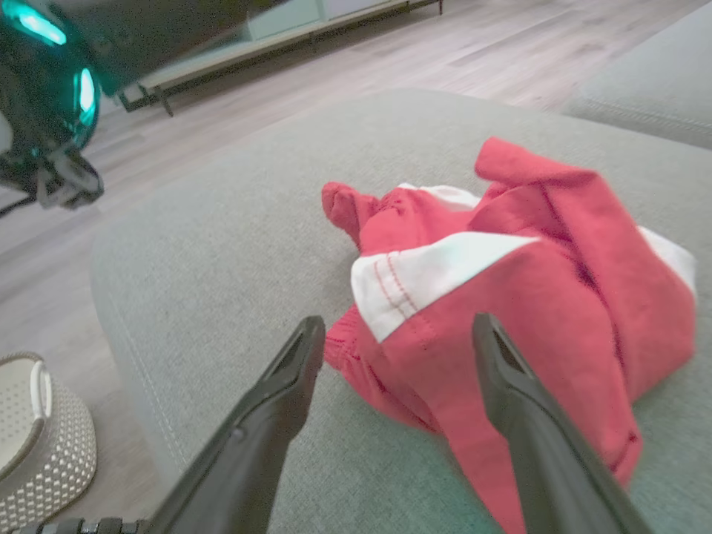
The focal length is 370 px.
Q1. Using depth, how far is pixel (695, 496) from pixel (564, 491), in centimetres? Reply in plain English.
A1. About 12.8 cm apart.

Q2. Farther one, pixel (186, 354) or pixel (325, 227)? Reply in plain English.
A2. Pixel (325, 227) is the more distant one.

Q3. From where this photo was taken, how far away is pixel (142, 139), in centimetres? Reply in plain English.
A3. Maybe 174.3 cm.

